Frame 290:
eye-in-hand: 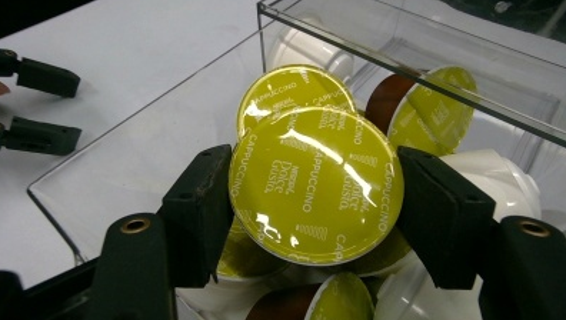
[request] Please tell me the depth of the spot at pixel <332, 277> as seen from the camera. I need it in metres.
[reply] 0.089
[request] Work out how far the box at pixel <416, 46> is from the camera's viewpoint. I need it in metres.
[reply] 0.150
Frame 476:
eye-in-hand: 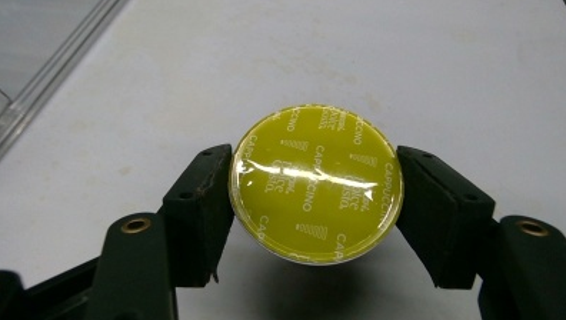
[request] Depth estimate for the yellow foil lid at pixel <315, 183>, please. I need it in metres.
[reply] 0.080
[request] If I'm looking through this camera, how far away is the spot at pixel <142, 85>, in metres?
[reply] 0.183
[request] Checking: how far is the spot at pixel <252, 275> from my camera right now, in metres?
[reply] 0.123
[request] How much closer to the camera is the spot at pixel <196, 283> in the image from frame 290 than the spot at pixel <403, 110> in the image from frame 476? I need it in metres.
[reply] 0.095
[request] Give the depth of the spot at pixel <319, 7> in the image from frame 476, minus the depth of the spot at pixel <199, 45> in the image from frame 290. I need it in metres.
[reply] -0.097
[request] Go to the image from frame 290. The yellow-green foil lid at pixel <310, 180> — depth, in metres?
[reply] 0.080
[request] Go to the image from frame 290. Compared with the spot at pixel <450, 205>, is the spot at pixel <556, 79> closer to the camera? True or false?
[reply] False.
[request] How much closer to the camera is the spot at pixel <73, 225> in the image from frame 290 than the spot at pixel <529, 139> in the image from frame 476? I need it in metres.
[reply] 0.052
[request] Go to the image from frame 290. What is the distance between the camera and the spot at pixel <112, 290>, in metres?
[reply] 0.049
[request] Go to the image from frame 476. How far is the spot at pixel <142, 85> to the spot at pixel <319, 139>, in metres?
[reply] 0.139
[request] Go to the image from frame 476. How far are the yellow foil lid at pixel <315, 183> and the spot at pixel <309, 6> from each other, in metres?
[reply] 0.184
